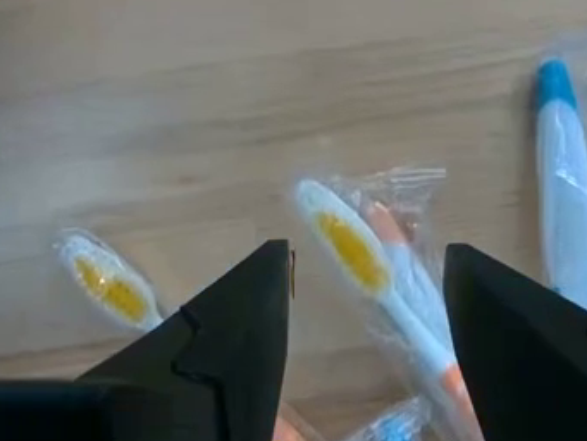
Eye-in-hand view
Q: What's the fingertip-to-target distance if the target is the orange-and-yellow toothbrush at (343, 243)? Round it. Use a full sentence.
A: The gap between the jaw tips and the orange-and-yellow toothbrush at (343, 243) is about 4 centimetres.
